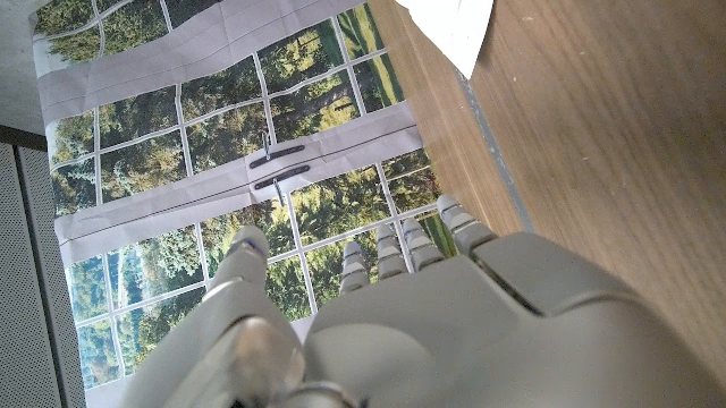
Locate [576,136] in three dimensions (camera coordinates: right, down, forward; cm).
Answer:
(12.5, -3.9, 14.4)

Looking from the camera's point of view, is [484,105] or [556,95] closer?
[556,95]

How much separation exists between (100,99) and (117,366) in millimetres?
558

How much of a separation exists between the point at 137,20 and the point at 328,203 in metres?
0.693

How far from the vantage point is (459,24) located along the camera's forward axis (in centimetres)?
20.5

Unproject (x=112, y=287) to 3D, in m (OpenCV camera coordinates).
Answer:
(-0.494, 0.143, 0.512)

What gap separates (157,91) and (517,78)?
74.6cm

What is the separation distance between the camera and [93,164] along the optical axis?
0.564 metres

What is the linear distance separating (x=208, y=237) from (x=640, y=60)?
23.73 inches

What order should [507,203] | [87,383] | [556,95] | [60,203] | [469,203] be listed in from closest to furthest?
[556,95] < [507,203] < [469,203] < [87,383] < [60,203]

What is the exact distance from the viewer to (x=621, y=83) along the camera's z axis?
0.112 metres

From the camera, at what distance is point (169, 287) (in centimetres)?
50.9

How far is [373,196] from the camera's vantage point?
509mm

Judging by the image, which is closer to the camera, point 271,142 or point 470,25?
point 470,25

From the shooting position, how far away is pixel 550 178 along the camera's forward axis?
0.180 metres

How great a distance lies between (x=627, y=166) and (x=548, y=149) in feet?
0.172

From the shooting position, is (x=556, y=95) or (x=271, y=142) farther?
(x=271, y=142)

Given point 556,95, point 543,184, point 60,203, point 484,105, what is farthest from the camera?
point 60,203

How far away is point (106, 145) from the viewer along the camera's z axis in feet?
1.883

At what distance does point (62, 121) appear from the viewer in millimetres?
598

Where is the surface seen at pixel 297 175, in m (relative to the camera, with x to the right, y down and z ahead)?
(-0.123, -0.067, 0.521)

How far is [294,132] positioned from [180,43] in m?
0.394

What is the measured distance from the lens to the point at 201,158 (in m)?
0.555
